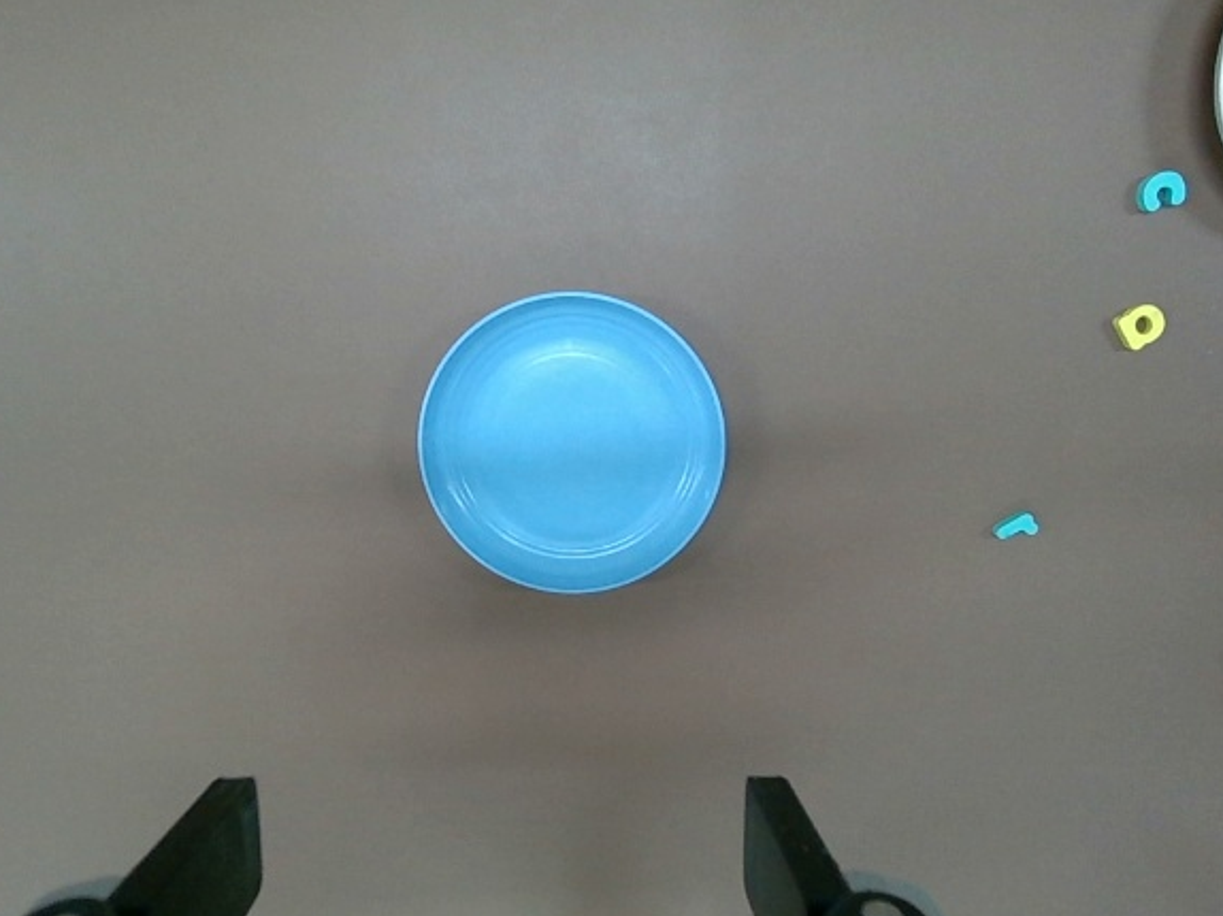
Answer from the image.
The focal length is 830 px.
Determine whether the blue plate at x=572, y=431 is narrower than 10 cm.
no

What's the distance from my viewpoint to the blue plate at x=572, y=431?
54.6 cm

